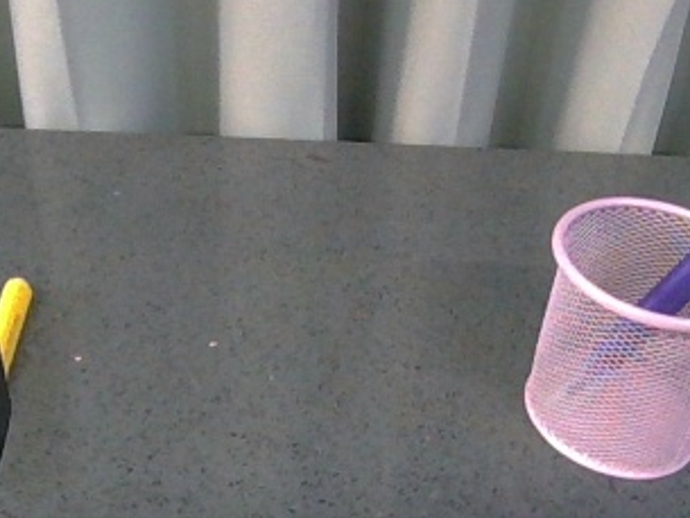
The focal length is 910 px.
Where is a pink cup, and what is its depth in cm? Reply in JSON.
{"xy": [623, 383], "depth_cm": 38.1}
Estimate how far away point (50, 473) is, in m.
0.399
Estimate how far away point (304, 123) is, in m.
0.667
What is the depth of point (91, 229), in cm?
56.6
